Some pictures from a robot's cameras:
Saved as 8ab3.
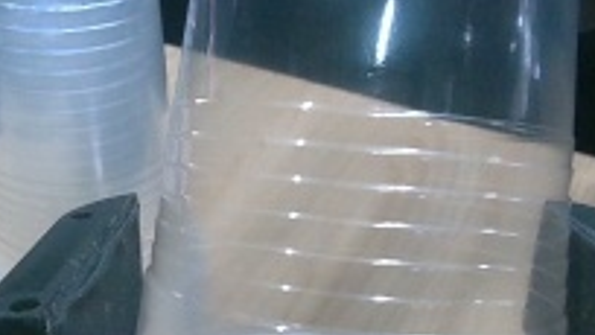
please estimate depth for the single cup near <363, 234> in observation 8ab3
0.066 m
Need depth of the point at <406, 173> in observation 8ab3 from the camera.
0.066 m
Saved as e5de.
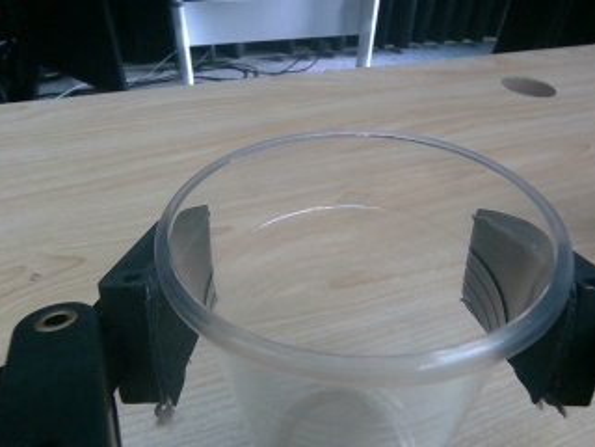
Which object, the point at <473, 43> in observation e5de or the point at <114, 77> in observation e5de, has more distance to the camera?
the point at <473, 43> in observation e5de
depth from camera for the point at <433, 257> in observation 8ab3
0.066 m
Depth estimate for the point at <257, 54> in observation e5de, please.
2.088 m
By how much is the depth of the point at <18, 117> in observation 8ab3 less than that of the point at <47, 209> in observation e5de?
0.060 m
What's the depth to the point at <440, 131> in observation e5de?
0.308 m
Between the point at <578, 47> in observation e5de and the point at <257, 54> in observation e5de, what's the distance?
1.815 m
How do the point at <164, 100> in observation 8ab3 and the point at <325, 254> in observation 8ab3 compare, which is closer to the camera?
the point at <325, 254> in observation 8ab3
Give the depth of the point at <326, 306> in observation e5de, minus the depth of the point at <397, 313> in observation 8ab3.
0.112 m
